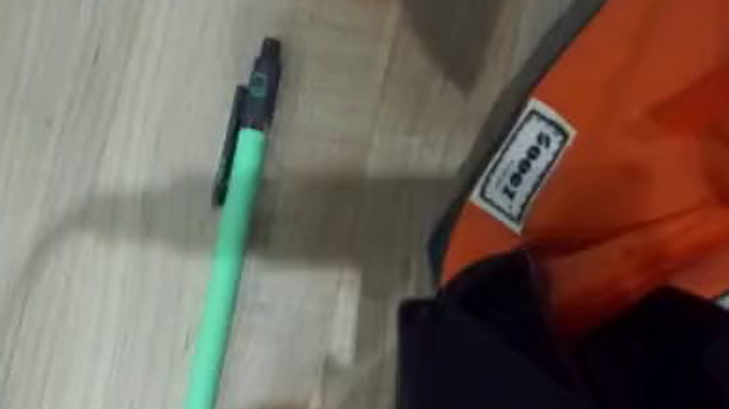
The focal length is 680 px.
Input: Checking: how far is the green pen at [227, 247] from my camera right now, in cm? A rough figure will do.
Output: Around 24 cm
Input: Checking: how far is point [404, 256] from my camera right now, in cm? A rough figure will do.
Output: Around 25 cm
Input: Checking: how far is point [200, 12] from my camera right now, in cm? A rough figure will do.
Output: Around 25 cm
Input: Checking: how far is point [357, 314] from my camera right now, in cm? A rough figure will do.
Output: Around 25 cm
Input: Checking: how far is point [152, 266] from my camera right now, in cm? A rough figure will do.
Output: Around 24 cm
